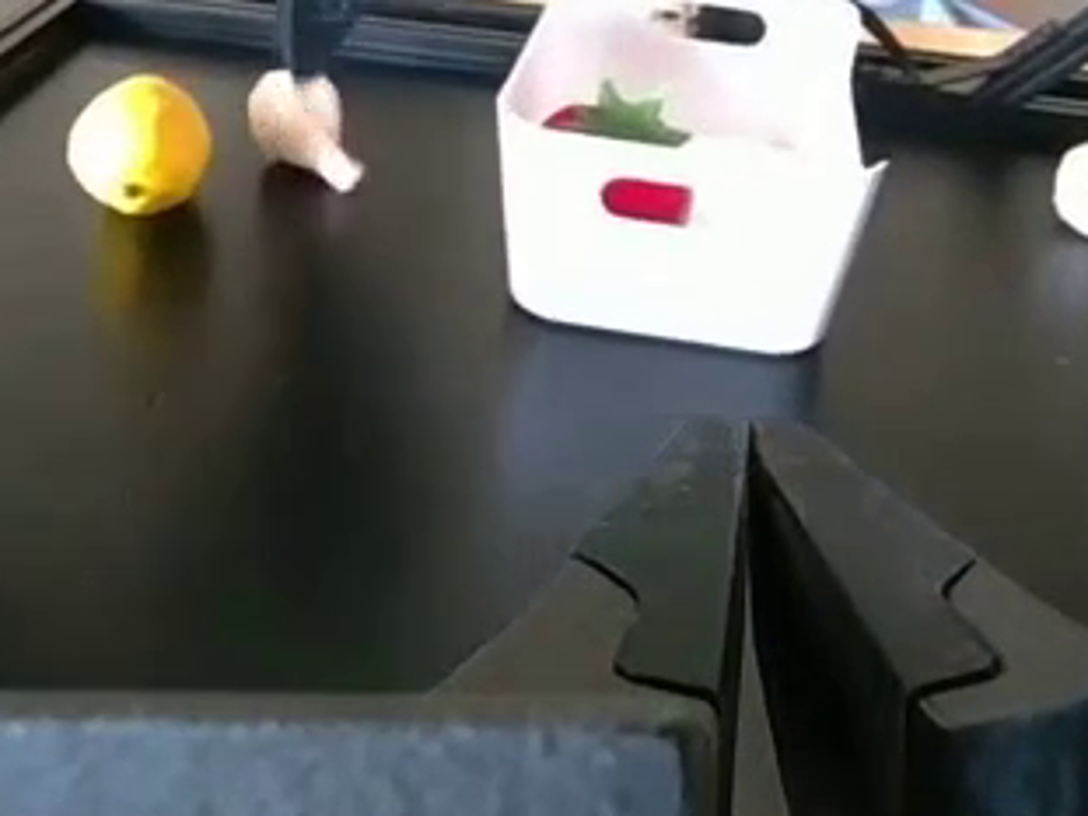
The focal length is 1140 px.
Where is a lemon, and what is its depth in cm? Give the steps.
Pixel: (138, 145)
Edges: (92, 99), (191, 198)
Span in the image = √((191 - 92)² + (198 - 99)²) = 140 px
Real span ≈ 5.3 cm
Depth = focal length · real span / span in the image = 1140 · 5.3 / 140 = 43.2 cm
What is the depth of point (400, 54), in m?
0.62
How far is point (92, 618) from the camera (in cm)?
29.2
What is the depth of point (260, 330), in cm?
40.2
